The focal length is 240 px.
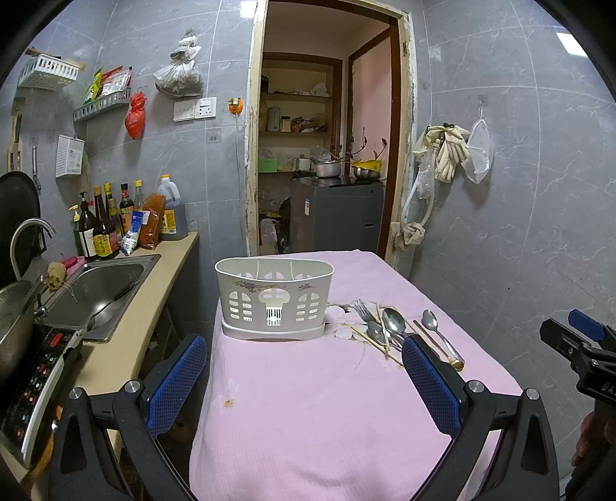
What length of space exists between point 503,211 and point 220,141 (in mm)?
1088

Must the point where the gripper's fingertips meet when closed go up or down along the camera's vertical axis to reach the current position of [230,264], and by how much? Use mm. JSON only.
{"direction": "up", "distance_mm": 42}

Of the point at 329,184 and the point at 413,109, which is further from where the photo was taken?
the point at 329,184

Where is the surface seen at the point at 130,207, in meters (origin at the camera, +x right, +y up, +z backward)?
(-0.693, 0.244, -0.735)

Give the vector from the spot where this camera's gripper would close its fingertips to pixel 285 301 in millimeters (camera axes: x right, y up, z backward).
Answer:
(-29, -16, -230)

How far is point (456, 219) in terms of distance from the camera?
0.862 meters

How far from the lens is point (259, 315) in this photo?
0.370m

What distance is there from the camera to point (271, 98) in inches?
70.12

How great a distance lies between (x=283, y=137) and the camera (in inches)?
78.93

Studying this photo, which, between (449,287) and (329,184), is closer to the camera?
(449,287)

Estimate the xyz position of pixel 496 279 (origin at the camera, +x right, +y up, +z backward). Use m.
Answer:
(0.719, -0.039, -0.674)

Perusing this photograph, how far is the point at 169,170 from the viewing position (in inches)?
30.14

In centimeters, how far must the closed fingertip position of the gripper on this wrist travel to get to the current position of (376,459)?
22.4

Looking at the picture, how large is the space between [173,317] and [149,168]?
2.321 ft

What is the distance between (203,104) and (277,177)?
138.0 cm

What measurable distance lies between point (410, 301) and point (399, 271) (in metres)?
0.757

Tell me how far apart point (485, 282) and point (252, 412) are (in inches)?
35.94

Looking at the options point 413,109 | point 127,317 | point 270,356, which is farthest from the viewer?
point 413,109

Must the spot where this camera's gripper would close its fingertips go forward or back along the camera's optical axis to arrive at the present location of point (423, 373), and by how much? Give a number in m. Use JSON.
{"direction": "back", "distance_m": 0.048}

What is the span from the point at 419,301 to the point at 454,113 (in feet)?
2.866

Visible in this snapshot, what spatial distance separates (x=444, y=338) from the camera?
38.5 cm

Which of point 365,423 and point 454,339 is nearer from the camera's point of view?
point 365,423

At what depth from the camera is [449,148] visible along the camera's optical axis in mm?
750

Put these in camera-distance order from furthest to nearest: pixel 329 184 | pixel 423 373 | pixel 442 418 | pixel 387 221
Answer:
pixel 329 184
pixel 387 221
pixel 423 373
pixel 442 418

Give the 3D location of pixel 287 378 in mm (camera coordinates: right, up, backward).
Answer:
(-26, -164, -327)

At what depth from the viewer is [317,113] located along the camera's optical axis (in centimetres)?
196.0

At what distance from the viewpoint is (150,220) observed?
2.338 ft
